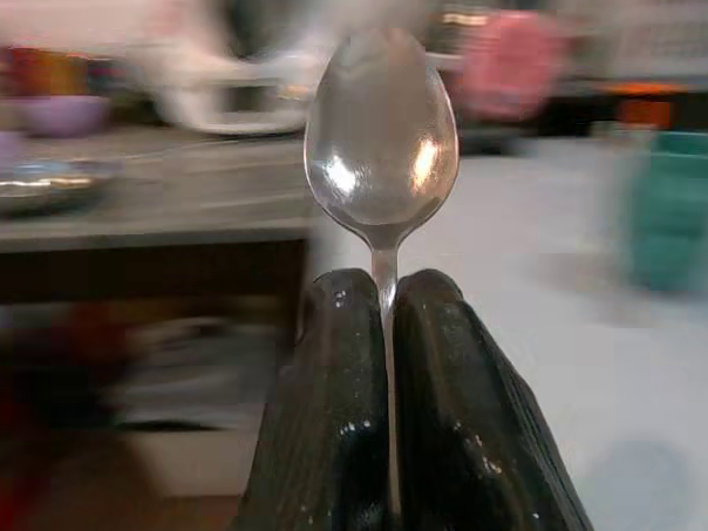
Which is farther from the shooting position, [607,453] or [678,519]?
[607,453]

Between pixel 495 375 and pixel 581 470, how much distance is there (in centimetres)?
16.0

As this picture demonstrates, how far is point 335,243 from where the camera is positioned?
0.420 metres

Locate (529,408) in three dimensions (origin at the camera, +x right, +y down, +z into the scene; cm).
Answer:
(2.3, 1.9, 6.4)

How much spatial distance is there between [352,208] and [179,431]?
0.900 metres

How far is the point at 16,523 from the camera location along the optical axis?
2.817 ft

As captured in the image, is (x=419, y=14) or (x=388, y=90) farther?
(x=419, y=14)

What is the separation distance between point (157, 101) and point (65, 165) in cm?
40.1

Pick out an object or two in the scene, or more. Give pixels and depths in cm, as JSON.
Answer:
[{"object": "metal spoon", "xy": [380, 131], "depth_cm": 11.9}]

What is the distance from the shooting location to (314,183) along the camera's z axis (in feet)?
0.412

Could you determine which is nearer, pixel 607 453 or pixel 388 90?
pixel 388 90

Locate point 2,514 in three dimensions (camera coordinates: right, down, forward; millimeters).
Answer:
(-615, 436, 824)

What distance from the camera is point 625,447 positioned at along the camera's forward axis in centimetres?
20.1

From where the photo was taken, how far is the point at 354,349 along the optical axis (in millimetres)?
68

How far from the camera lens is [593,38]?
2.358 ft

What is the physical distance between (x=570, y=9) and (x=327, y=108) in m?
0.847

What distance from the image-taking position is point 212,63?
81.4 cm

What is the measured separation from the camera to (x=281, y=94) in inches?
31.15
